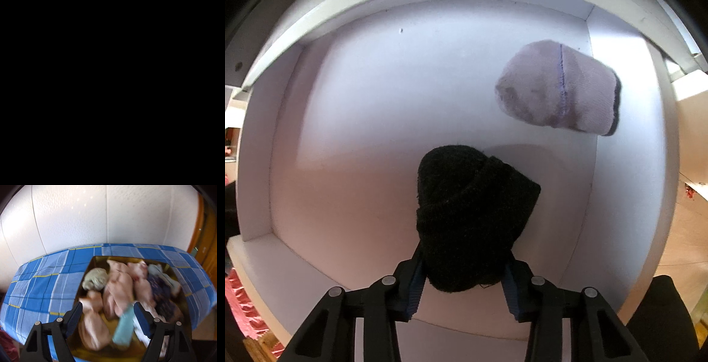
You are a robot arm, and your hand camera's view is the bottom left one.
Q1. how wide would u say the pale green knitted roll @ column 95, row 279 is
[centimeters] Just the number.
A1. 6.0

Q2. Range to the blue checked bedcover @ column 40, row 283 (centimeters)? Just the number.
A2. 25.2

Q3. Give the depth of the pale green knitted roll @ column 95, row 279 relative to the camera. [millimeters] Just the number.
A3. 188

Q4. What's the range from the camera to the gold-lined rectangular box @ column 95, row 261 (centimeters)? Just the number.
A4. 27.4

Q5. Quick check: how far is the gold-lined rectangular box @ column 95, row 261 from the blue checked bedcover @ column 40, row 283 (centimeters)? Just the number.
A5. 23.8

